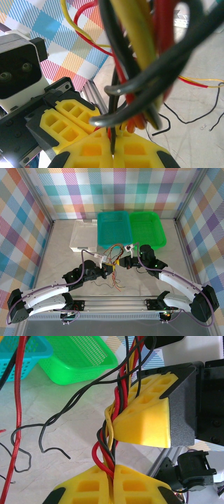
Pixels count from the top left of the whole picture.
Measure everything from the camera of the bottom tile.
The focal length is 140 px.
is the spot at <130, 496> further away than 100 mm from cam No.
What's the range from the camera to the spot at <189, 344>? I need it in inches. Depth: 4.7 in.
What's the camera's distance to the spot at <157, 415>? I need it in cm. 8.3 cm.
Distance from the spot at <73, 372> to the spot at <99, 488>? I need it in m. Approximately 0.320 m.
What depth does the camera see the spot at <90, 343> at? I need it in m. The camera is 0.512 m from the spot at <90, 343>.
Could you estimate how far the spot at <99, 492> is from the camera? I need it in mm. Somewhere near 60 mm.
